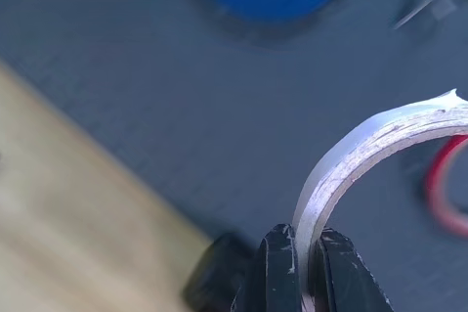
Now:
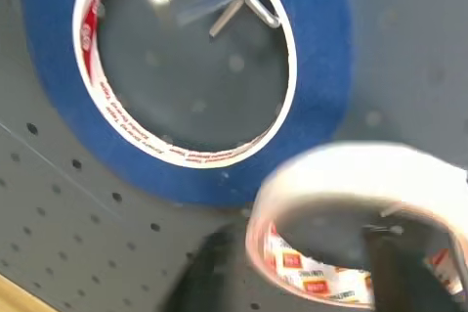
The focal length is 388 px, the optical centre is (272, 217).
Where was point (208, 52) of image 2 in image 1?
out of view
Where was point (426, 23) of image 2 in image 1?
out of view
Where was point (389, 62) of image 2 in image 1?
out of view
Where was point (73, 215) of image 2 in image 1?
[160, 56]
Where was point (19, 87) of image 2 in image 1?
out of view
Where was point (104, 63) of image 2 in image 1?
out of view
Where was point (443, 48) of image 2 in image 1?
out of view
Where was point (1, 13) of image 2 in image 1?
out of view
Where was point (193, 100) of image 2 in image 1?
out of view
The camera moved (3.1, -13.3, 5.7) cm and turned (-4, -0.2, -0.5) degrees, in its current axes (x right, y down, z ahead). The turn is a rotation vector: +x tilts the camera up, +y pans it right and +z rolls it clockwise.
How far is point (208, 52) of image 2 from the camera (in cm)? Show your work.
Same point in image 1: out of view, so can't triangulate
Estimated depth ≈ 14.3 cm
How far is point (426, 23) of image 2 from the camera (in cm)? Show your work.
Same point in image 1: out of view, so can't triangulate
Estimated depth ≈ 12.6 cm
